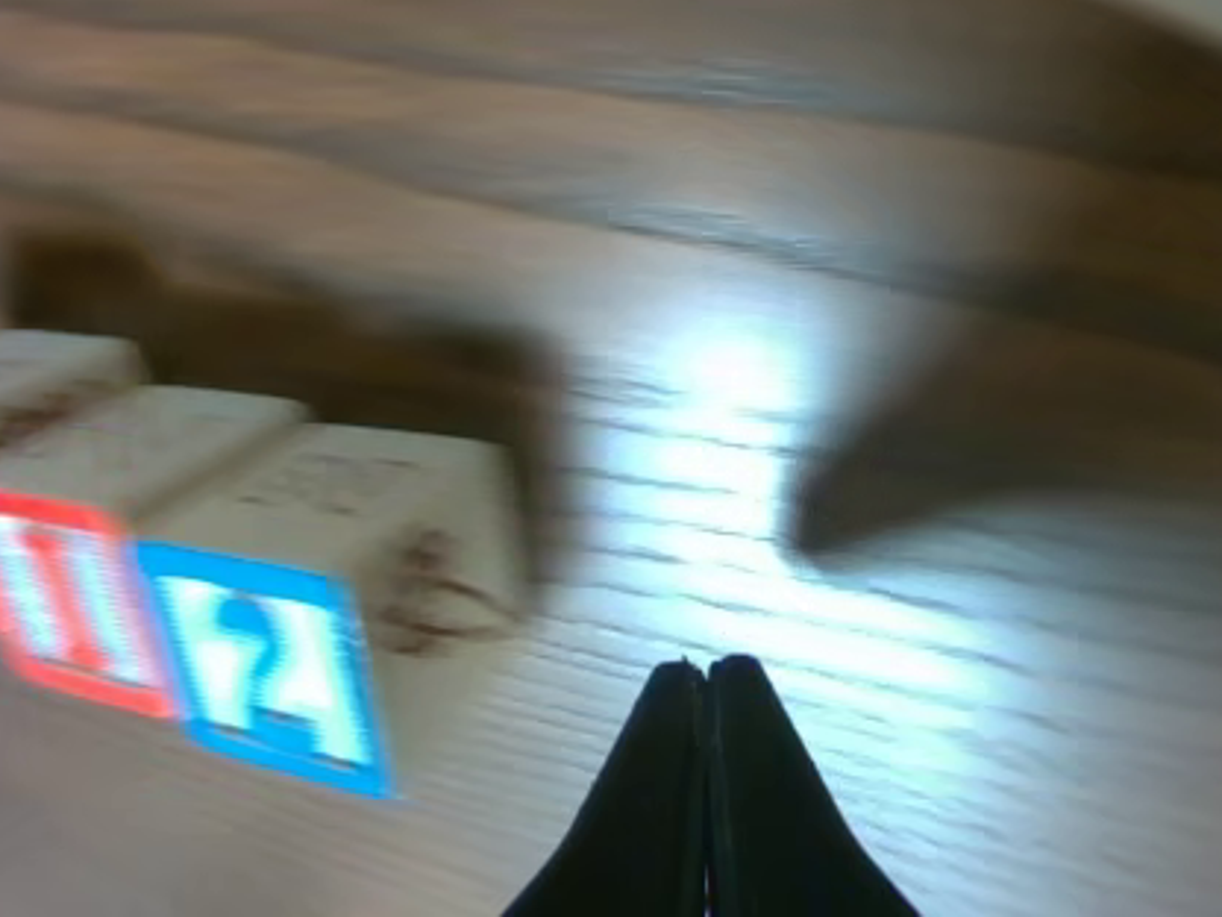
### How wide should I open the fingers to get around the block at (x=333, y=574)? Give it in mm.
41 mm

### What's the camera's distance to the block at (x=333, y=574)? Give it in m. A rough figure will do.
0.09 m

